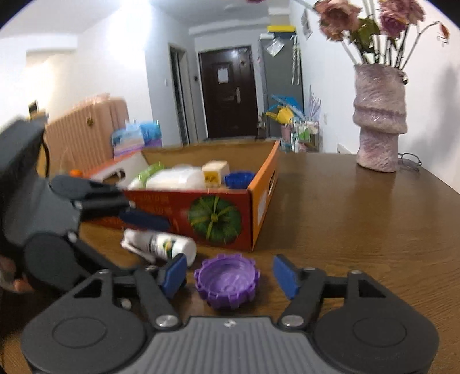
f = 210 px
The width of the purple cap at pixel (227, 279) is two inches.
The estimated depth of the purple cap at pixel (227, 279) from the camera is seven inches.
